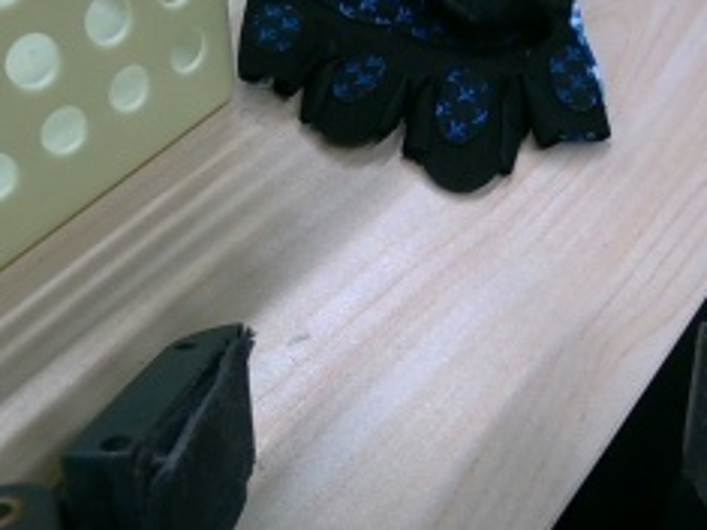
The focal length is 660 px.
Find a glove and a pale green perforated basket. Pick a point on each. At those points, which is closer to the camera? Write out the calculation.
Glove: pixel (425, 49), depth ≈ 16.4 cm
Pale green perforated basket: pixel (58, 67), depth ≈ 10.9 cm
Depths: 10.9 < 16.4
Closer: pale green perforated basket
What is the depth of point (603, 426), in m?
0.127
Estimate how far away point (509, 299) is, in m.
0.139
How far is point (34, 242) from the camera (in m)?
0.130
